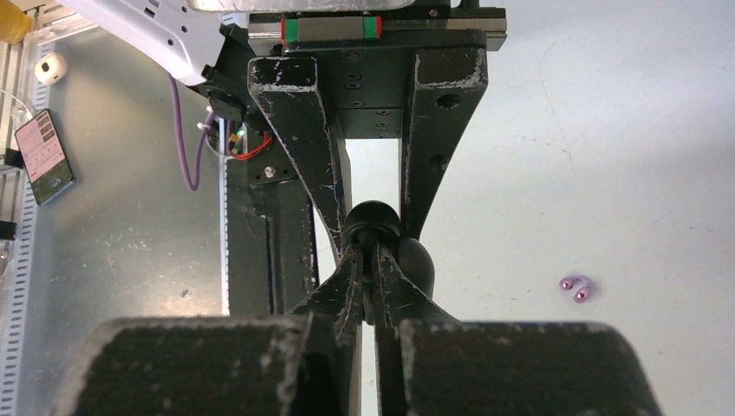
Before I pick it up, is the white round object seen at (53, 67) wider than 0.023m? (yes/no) Yes.
